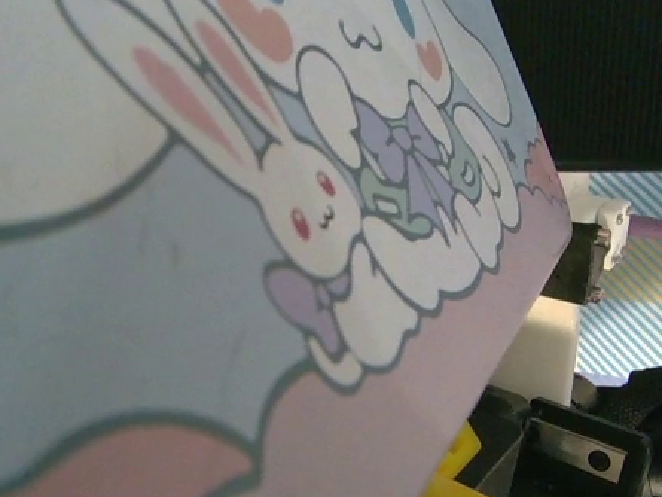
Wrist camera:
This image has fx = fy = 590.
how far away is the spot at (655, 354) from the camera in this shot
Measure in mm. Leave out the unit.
651
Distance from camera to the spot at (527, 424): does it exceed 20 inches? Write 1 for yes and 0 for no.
0
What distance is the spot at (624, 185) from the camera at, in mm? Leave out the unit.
639
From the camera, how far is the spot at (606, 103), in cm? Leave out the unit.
44.5
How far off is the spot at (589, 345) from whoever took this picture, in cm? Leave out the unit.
67.9
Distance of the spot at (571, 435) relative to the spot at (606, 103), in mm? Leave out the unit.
335
